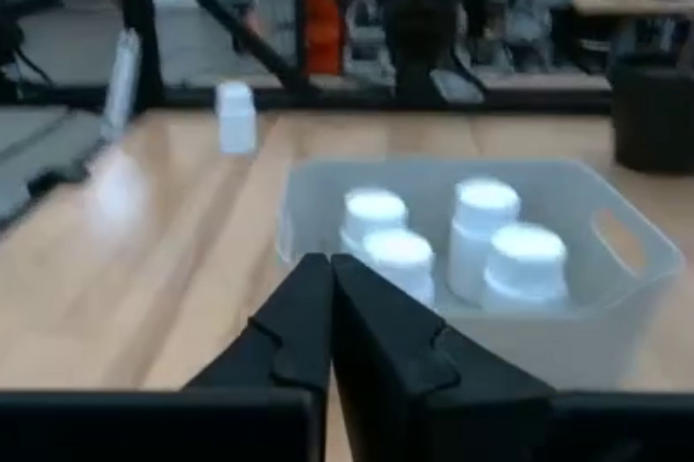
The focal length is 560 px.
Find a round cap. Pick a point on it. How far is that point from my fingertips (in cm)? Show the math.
Where the fingertips would meet: at (326, 274), depth ≈ 10.9 cm
Round cap: at (488, 205), depth ≈ 34.1 cm
Ahead = object depth − fingertip depth = 34.1 − 10.9 = 23.2 cm
Right of the fingertips ≈ 12.1 cm
Down from the fingertips ≈ -0.3 cm
Straight-line distance = √(ahead² + right² + down²) = √(23.2² + 12.1² + (-0.3)²) = 26.2 cm
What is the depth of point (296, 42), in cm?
271.9
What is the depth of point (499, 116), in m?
0.710
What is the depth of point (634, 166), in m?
0.544
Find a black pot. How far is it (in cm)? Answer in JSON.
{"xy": [677, 108], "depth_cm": 49.2}
